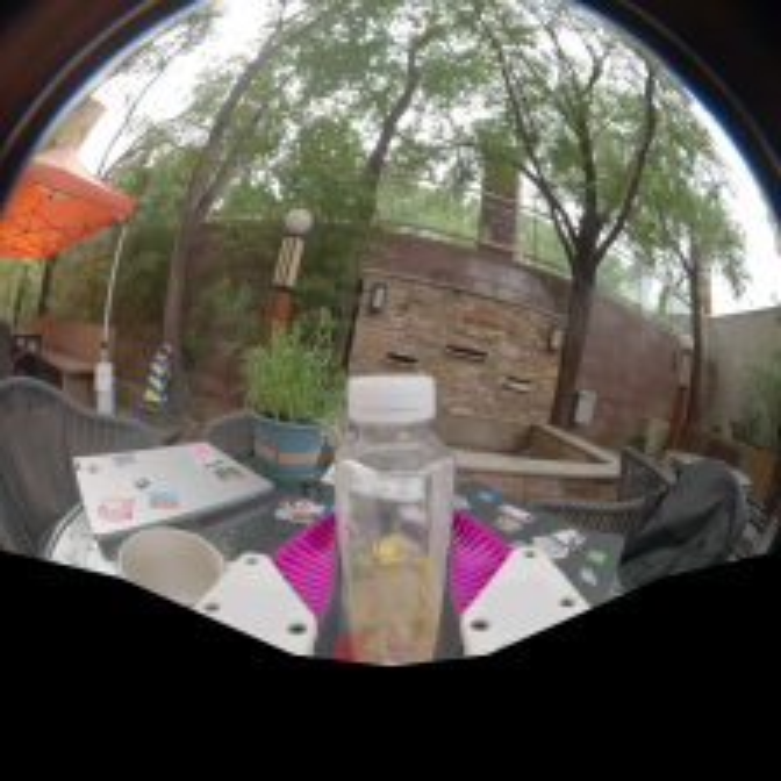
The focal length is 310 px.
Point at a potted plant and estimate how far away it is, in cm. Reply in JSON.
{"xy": [294, 385], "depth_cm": 47.8}
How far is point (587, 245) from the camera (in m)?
2.793
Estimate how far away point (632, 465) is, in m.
1.026
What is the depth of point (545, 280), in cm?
308.6
